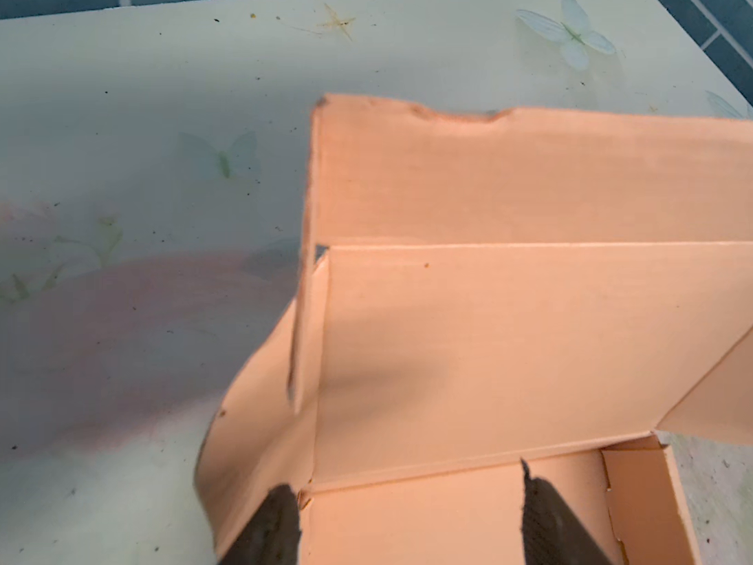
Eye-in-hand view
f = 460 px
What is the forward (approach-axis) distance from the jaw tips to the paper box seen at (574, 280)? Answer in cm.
The paper box seen at (574, 280): 3.8 cm.
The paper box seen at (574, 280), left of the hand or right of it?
Right.
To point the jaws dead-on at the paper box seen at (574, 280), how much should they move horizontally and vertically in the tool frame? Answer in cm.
The gripper should go 4.2 cm to the right and 2.2 cm up.
